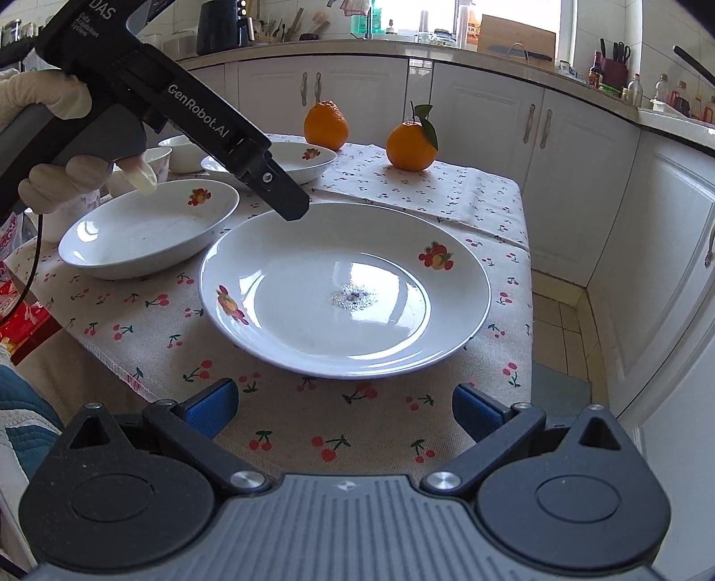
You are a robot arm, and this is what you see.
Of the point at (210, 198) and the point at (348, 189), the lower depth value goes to the point at (210, 198).
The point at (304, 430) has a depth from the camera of 0.148 meters.
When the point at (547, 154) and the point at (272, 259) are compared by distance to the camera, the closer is the point at (272, 259).
